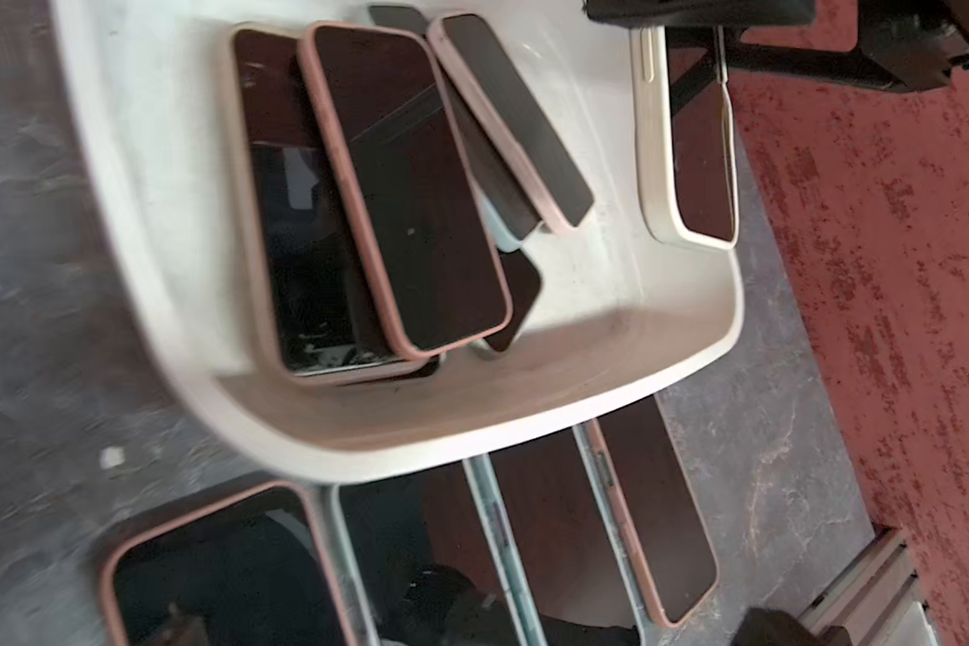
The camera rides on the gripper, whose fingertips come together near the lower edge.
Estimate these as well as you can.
the pink-cased phone @ column 407, row 350 sideways distance from gripper (cm; positive means right): -2.9
axial distance tip to the pink-cased phone @ column 407, row 350 (cm): 14.8
